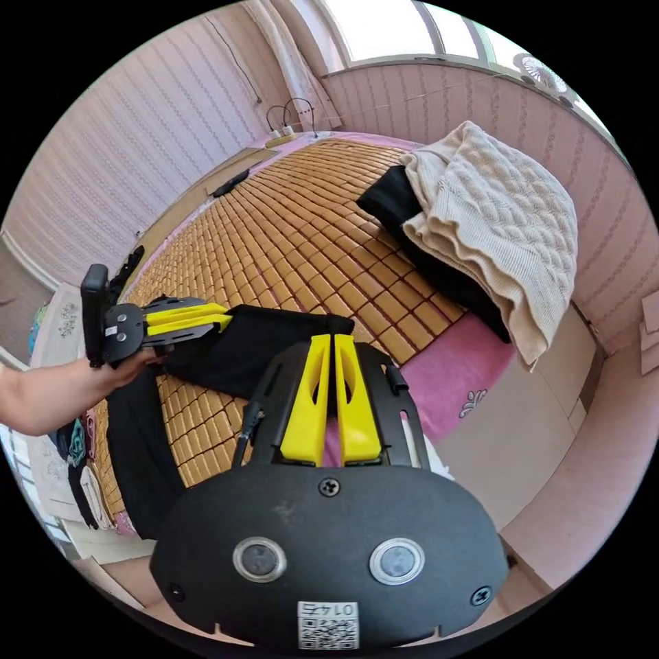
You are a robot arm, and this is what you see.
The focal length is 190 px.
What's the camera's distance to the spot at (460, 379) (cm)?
It's 13.8 cm away.
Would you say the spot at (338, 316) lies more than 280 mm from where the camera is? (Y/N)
N
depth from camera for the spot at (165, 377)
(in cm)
Approximately 23.2 cm.
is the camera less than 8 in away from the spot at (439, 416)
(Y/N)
Y
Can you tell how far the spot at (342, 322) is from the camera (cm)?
17.0 cm, roughly.
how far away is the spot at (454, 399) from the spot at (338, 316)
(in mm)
roughly 128 mm
